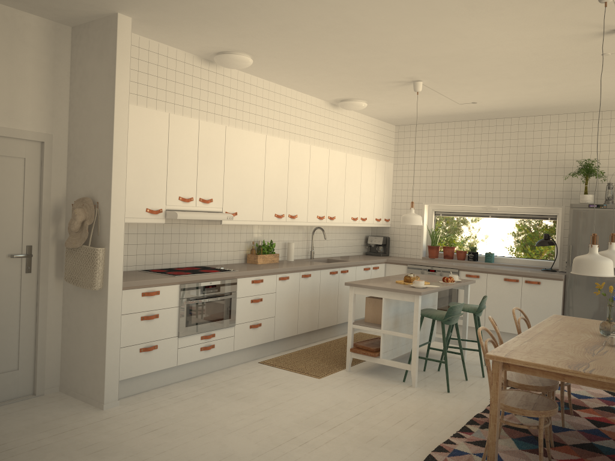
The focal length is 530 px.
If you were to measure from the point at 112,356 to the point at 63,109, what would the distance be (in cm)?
196

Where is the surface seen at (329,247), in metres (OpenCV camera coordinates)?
(0.30, 0.29, 7.32)

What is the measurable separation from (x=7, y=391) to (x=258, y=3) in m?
3.35

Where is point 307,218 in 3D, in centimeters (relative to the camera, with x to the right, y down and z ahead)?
(0, -10, 632)

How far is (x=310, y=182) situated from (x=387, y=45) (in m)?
2.30

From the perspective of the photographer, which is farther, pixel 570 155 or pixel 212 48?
pixel 570 155

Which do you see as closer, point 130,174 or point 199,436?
point 199,436

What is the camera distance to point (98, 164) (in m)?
3.97

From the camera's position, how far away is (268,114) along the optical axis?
567cm

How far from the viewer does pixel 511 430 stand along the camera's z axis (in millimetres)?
3810

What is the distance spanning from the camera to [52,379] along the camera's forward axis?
4220mm

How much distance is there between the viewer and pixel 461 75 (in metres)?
5.12

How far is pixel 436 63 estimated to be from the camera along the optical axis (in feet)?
15.6

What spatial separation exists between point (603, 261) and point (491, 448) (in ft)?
4.06

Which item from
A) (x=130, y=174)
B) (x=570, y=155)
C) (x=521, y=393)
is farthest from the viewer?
(x=570, y=155)

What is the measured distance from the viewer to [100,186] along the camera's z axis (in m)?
3.96

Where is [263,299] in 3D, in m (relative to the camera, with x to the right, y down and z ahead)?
(-0.44, 0.74, 5.40)

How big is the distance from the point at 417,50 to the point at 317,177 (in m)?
2.35

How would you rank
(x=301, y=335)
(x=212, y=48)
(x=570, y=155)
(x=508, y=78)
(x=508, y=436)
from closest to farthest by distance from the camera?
(x=508, y=436)
(x=212, y=48)
(x=508, y=78)
(x=301, y=335)
(x=570, y=155)

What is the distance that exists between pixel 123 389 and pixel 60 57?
2631 mm

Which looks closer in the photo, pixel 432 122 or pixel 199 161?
pixel 199 161

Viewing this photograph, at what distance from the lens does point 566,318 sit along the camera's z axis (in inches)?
168

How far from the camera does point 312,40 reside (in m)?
4.28
